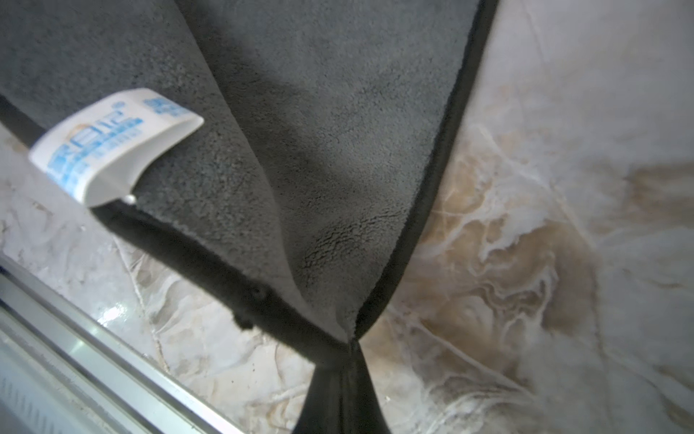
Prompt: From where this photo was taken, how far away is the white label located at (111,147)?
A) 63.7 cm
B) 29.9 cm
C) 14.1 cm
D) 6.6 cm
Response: D

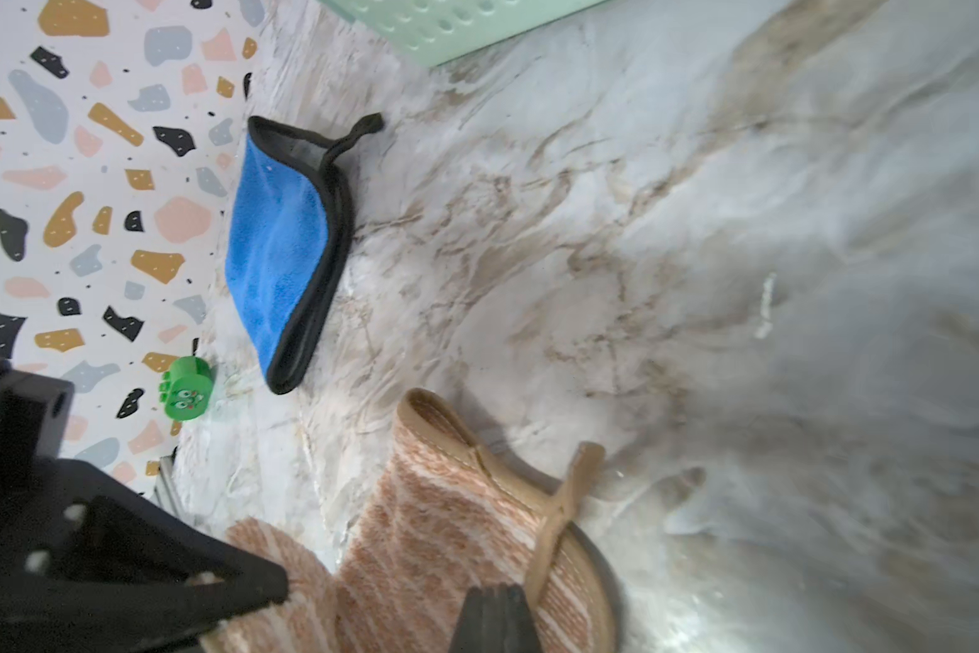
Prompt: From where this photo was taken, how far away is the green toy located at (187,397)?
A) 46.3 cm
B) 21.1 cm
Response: A

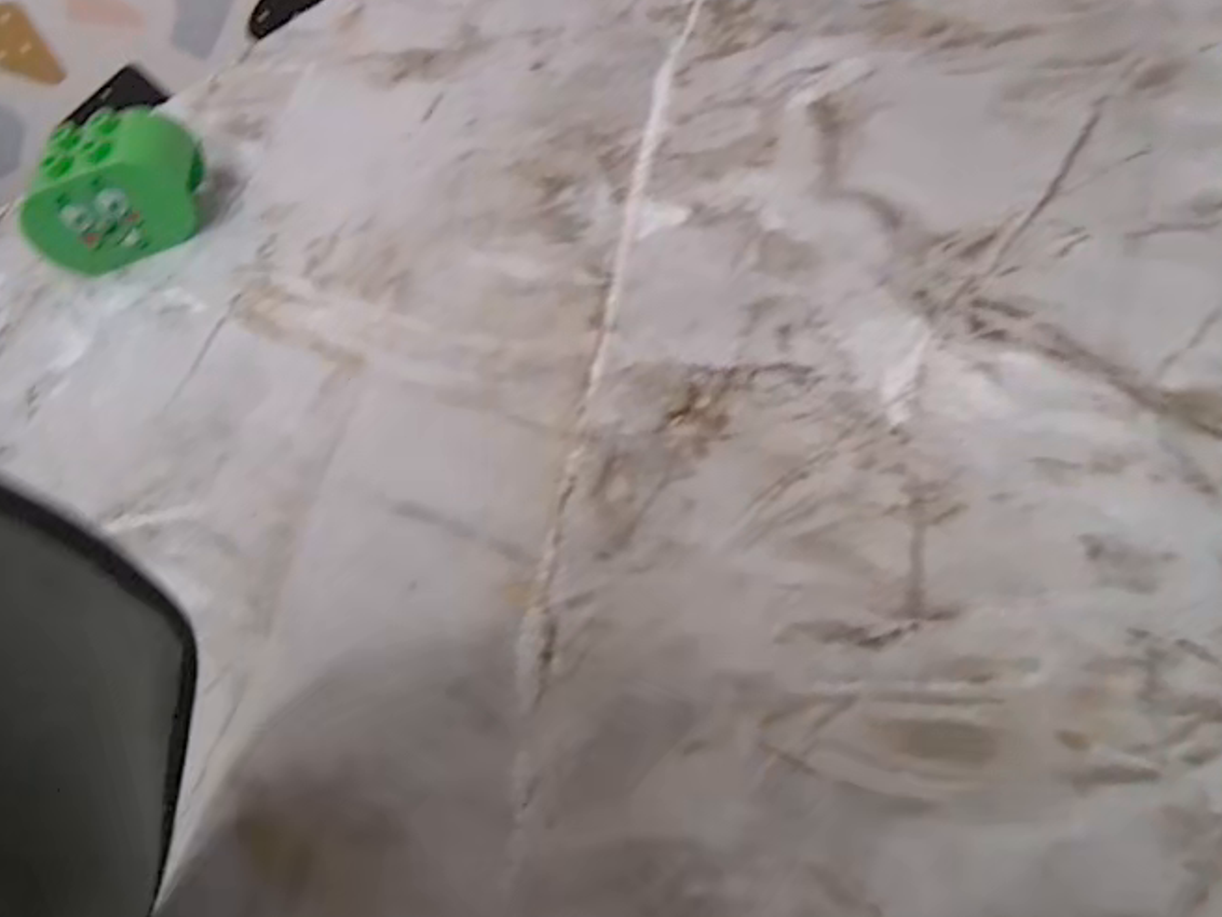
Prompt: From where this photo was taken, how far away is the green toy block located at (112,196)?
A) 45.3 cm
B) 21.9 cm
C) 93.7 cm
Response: A

